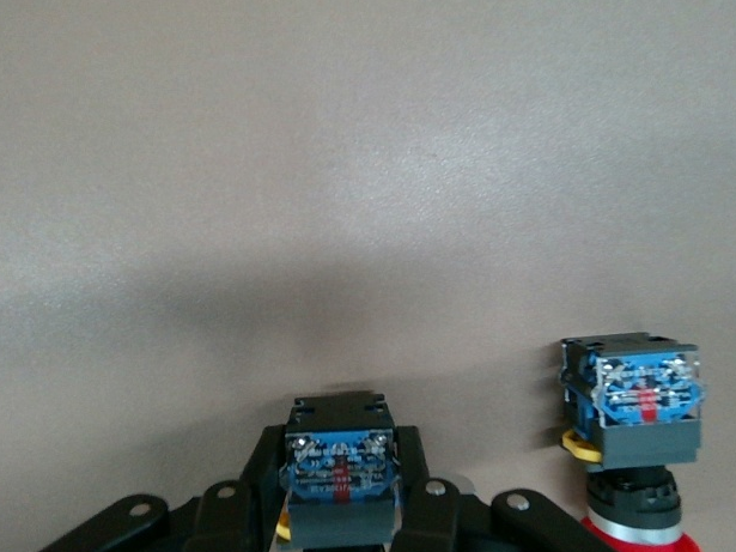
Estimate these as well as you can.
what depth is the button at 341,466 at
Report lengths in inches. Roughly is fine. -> 5 in
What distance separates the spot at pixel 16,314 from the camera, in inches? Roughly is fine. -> 7 in
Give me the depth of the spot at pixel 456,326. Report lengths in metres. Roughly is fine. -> 0.17 m
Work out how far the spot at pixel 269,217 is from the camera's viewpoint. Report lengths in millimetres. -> 169 mm
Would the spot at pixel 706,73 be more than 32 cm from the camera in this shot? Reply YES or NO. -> NO
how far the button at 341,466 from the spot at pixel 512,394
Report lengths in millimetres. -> 73 mm
